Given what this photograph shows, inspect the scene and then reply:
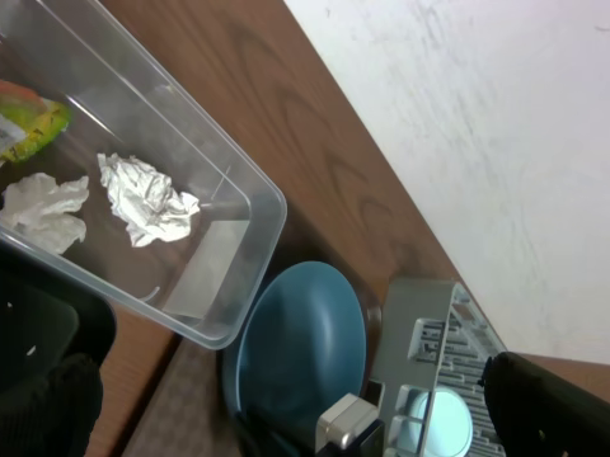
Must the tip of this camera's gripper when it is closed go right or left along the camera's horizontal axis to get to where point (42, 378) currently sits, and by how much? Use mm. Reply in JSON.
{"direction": "left", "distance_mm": 46}

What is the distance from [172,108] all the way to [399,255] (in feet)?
1.601

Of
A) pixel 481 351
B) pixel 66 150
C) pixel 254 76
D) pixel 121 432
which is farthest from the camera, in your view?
pixel 481 351

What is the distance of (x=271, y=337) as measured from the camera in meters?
0.440

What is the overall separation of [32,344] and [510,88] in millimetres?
543

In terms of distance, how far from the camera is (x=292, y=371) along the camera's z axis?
18.28 inches

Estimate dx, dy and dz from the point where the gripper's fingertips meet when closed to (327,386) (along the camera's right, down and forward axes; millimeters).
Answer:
(30, 150, 386)

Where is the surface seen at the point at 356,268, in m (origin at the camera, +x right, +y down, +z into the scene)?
(0.071, 0.056, 0.583)

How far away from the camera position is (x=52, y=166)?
0.283 meters

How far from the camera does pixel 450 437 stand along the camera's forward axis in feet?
1.777

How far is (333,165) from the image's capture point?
21.94 inches

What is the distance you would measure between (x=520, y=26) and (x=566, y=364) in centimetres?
91.6

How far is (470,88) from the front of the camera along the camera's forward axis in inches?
20.21

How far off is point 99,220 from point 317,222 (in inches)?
10.77

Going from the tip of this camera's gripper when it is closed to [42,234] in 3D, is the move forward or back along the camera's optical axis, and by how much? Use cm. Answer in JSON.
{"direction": "forward", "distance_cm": 16.3}

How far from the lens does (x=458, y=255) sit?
0.825 m

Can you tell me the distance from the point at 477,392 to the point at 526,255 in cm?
25.8

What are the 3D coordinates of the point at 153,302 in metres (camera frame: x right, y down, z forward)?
(-0.128, 0.062, 0.341)

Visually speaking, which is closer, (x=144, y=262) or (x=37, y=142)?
(x=37, y=142)

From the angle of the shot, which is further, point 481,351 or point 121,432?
point 481,351

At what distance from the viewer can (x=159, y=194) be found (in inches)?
12.74

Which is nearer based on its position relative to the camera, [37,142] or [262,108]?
[37,142]

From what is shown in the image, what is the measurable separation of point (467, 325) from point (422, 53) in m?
0.446

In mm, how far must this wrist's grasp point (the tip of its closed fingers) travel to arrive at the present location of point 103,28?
237

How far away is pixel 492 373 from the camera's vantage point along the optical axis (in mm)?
94

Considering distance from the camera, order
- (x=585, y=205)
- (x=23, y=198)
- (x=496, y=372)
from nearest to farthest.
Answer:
(x=496, y=372) < (x=23, y=198) < (x=585, y=205)

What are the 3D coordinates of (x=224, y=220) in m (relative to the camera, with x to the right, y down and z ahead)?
(-0.071, -0.007, 0.361)
